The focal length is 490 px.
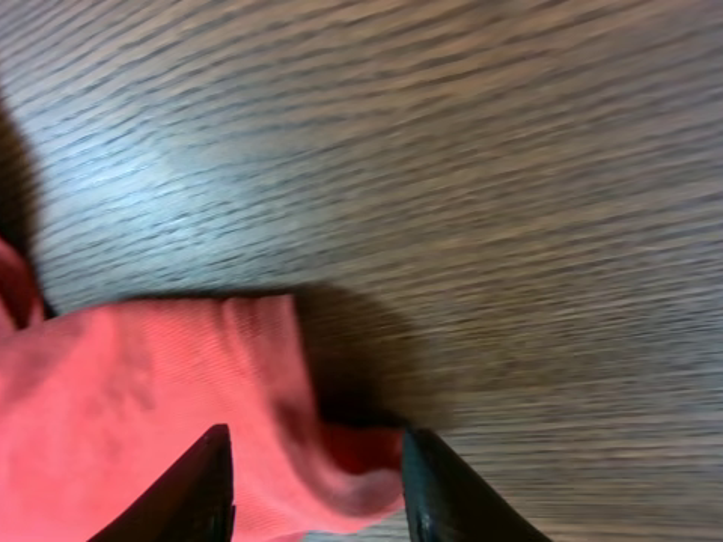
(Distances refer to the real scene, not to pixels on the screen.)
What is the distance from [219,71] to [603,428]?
109 mm

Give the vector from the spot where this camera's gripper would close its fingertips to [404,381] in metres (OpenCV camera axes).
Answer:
(0.016, -0.010, 0.017)

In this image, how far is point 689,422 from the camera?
0.324 ft

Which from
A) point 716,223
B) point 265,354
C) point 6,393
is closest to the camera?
point 716,223

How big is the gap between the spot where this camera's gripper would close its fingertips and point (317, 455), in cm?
1.9

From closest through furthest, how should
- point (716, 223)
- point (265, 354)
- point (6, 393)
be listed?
1. point (716, 223)
2. point (265, 354)
3. point (6, 393)

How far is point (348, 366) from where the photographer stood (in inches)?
4.49

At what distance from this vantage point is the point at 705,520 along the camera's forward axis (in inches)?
4.08

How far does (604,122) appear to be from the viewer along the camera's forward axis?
0.287 ft

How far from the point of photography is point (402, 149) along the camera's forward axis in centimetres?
9.7

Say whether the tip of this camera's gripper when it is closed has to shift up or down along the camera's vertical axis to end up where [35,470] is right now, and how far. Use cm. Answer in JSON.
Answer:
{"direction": "down", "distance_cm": 2.7}

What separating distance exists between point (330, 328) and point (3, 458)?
0.387 ft

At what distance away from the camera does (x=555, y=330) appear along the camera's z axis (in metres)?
0.100

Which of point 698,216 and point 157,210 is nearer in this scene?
point 698,216

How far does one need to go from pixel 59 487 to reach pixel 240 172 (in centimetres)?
11.6

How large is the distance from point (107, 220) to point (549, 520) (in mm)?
127

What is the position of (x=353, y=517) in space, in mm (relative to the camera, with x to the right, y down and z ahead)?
(-2, 58, 114)

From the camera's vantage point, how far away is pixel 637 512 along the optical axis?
0.107 metres

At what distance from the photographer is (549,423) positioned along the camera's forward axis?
10.6 cm

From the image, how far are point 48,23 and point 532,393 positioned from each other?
0.448 feet

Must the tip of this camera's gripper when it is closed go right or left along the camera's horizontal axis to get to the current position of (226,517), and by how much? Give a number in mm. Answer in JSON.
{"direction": "left", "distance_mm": 18}

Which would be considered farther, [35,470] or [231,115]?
[35,470]

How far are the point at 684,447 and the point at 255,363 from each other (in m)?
0.090

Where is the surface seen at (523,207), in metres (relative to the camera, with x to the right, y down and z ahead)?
(0.031, -0.012, 0.095)

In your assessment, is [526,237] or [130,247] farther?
[130,247]

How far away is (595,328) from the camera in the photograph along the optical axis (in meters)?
0.098

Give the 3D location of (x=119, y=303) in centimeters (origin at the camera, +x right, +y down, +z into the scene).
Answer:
(-6.3, 0.8, 12.4)
